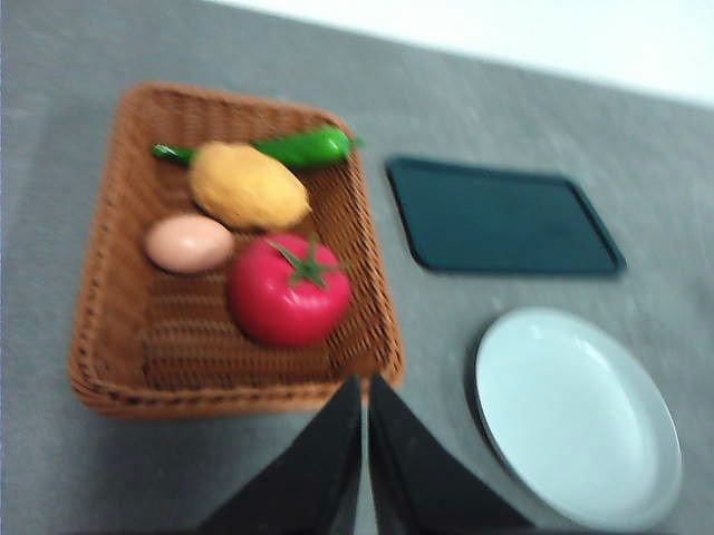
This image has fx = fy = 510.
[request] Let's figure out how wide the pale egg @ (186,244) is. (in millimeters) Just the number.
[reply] 43
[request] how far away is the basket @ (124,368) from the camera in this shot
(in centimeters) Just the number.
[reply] 31.3
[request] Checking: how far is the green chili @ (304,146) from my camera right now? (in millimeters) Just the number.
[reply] 439
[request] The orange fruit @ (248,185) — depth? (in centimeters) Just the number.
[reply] 38.4
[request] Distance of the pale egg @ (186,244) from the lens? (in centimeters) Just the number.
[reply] 35.7
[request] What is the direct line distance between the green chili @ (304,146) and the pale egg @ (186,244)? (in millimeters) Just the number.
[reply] 141
